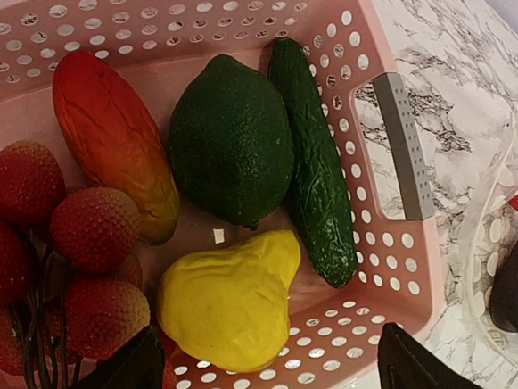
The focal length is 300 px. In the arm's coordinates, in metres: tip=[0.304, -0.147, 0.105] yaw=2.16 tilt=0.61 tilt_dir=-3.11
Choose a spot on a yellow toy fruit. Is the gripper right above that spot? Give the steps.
Yellow toy fruit: pixel (223, 299)
Going straight down, the gripper lands at: (243, 313)
Gap right in the picture: about -0.009 m
Gap up in the picture: about 0.007 m
Picture right, in the arm's axes = (cos(yaw), sin(yaw)) = (cos(2.16), sin(2.16)) = (-0.556, 0.831)
Picture up, in the arm's axes = (-sin(yaw), cos(yaw)) = (-0.831, -0.556)
Move = gap right * picture right + gap up * picture up = -0.009 * (-0.556, 0.831) + 0.007 * (-0.831, -0.556) = (-0.001, -0.011) m
Target = tip + move = (0.304, -0.147) + (-0.001, -0.011) = (0.303, -0.158) m
Distance to move = sqrt((-0.001)^2 + (-0.011)^2) = 0.011 m
Lined up (within 0.02 m)? 0.011 < 0.02, so yes
